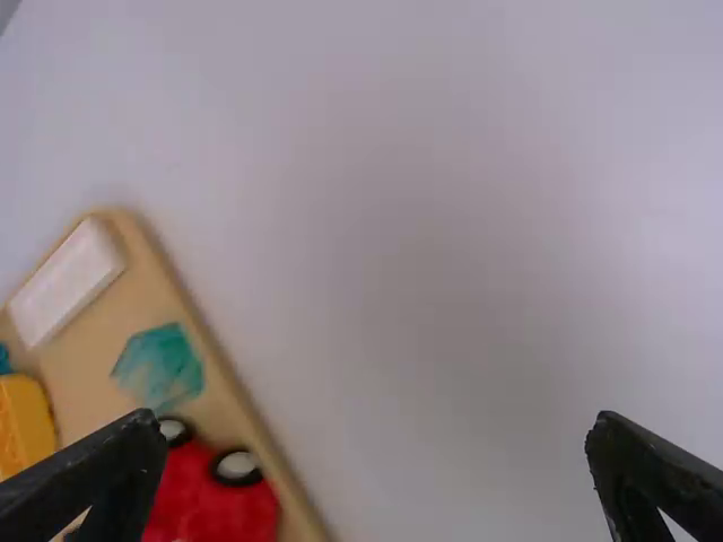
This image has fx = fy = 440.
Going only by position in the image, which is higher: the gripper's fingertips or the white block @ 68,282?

The white block @ 68,282.

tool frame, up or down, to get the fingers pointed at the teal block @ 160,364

Down.

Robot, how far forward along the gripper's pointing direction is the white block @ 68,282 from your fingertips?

14.5 cm.

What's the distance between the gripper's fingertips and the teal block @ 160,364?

15.3 cm.

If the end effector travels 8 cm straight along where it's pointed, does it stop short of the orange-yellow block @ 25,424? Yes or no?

Yes.

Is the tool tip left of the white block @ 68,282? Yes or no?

No.

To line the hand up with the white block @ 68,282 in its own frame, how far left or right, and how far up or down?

Left 16.8 cm; down 3.7 cm.

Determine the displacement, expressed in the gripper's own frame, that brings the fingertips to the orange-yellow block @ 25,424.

Left 21.7 cm; down 13.1 cm; forward 13.4 cm.

